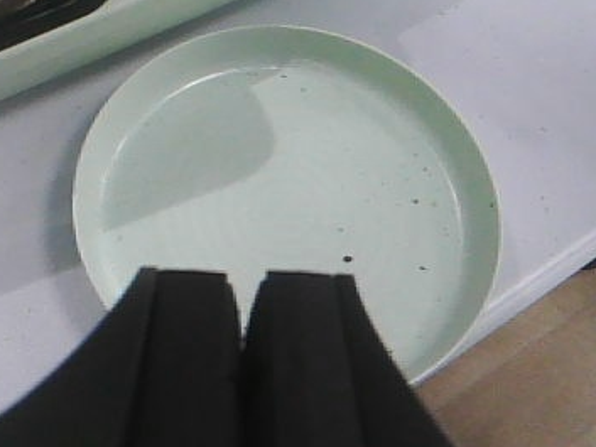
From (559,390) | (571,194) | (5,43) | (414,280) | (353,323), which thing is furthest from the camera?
(559,390)

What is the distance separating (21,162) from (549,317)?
104.9cm

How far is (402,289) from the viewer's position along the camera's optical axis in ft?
1.19

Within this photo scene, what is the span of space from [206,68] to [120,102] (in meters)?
0.05

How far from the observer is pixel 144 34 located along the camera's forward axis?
0.37 metres

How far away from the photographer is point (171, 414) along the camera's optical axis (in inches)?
3.37

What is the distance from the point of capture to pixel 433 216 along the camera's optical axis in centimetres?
38.0

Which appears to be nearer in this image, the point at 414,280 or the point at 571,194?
the point at 414,280

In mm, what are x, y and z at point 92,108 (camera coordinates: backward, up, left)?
(-385, 54, 98)

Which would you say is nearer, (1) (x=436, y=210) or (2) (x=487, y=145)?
(1) (x=436, y=210)

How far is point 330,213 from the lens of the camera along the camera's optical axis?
1.228 feet

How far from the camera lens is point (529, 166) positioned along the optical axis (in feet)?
1.33

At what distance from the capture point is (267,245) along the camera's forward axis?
0.36 metres

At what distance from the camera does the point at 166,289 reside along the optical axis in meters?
0.11

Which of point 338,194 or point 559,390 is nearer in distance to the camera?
point 338,194

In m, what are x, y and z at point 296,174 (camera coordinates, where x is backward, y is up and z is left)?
(-0.381, 0.022, 0.001)

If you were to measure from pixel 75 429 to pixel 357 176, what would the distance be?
31.3 centimetres

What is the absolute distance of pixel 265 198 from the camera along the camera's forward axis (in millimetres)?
373

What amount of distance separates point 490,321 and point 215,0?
0.19 meters

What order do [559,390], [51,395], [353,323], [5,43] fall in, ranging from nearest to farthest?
[51,395]
[353,323]
[5,43]
[559,390]

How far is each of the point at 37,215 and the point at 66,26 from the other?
8.4 cm

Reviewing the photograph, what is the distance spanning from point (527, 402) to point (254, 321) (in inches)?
46.28

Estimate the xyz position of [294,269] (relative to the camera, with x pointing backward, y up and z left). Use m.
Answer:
(-0.362, -0.020, 0.002)
